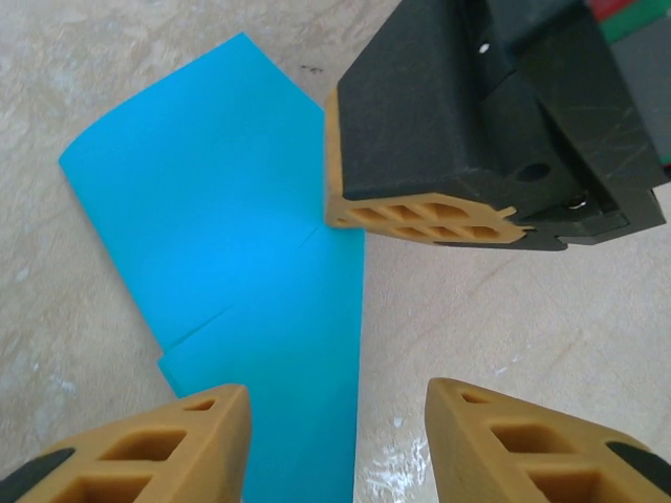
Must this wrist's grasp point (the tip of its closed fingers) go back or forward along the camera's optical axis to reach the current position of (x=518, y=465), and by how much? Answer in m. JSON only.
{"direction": "back", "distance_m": 0.036}

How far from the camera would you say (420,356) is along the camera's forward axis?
0.541ft

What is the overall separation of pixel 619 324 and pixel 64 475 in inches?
8.27

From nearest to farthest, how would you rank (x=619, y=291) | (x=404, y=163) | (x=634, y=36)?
1. (x=634, y=36)
2. (x=404, y=163)
3. (x=619, y=291)

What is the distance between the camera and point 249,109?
174 mm

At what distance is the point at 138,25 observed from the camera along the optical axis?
214 mm

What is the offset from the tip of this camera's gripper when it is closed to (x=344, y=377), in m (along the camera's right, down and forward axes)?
(0.004, 0.012, 0.052)

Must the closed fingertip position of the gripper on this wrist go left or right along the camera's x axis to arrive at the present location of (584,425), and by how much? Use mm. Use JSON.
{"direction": "right", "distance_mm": 42}

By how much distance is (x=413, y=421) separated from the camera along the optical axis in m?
0.15

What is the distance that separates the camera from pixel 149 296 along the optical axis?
0.15 metres

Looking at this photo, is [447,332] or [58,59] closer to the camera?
[447,332]

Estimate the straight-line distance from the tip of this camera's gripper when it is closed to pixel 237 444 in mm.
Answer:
23

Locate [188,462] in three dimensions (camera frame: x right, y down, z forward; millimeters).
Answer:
(-21, 32, 61)

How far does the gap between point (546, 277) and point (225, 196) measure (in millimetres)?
148

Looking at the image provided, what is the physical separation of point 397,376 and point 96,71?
0.659ft

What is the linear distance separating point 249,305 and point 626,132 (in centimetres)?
12.4

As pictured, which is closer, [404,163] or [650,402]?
[404,163]

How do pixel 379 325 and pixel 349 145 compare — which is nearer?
pixel 349 145

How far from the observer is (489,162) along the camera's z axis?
75 millimetres

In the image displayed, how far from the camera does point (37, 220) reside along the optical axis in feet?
0.54

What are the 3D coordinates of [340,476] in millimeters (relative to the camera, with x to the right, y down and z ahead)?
(3, 77, 138)

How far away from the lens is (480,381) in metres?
0.16

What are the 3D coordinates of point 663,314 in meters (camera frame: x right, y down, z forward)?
(0.155, 0.031, 0.188)

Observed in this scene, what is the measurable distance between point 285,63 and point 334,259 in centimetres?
12.3

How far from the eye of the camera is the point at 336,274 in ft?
0.51

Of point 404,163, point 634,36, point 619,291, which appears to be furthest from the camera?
point 619,291

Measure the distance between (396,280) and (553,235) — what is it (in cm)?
8.7
